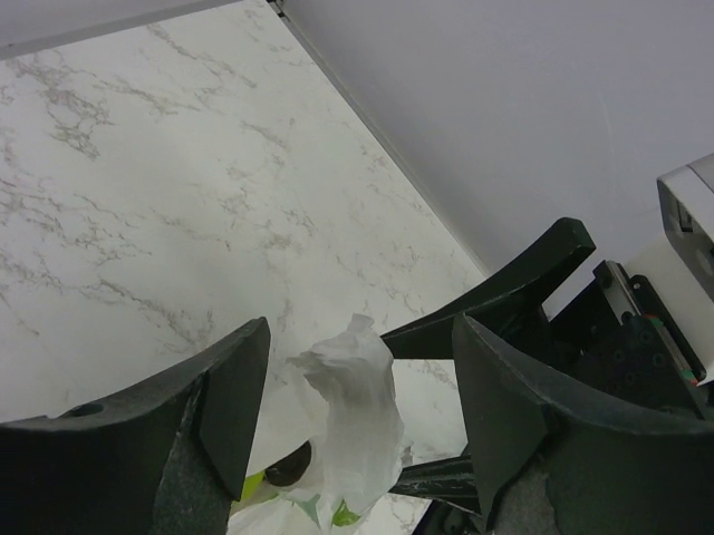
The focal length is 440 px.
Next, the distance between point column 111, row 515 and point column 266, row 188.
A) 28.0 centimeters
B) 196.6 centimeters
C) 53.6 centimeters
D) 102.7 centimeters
C
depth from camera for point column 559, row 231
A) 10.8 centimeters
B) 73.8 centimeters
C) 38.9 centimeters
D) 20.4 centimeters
D
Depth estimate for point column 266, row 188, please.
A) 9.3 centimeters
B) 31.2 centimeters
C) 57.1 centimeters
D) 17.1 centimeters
C
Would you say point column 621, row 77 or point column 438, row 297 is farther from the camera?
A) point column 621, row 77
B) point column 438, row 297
B
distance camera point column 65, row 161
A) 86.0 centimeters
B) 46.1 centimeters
B
